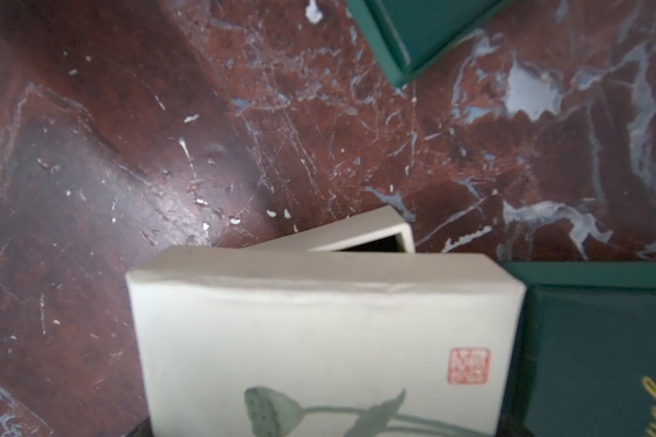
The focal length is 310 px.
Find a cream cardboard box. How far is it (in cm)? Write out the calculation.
Pixel: (324, 366)
Edges: (144, 383), (504, 383)
Apparent size = 504 - 144 = 360 px
True size ~ 8.5 cm
Distance = focal length * true size / apparent size = 310 * 8.5 / 360 = 7.3 cm
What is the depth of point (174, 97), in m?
0.11
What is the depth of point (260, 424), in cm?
7.7
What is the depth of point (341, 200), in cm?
11.9
